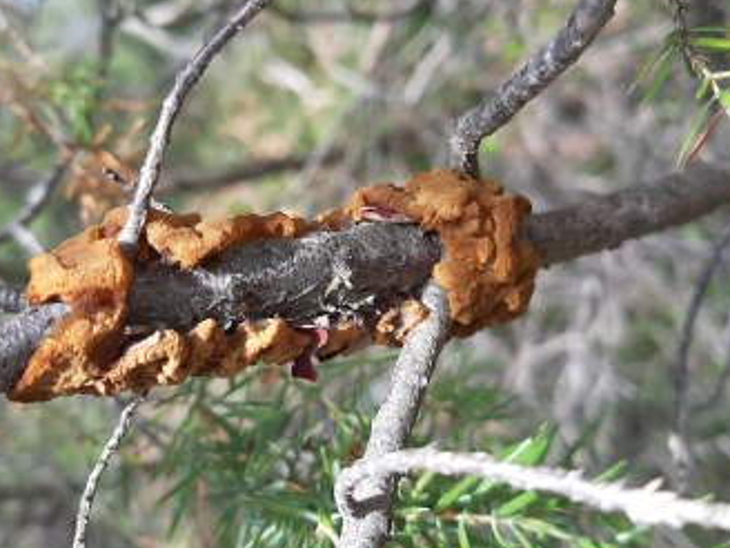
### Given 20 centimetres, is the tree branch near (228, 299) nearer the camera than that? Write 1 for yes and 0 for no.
0

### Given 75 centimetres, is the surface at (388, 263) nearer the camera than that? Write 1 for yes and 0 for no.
1

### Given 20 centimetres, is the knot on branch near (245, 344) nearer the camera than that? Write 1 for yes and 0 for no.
0

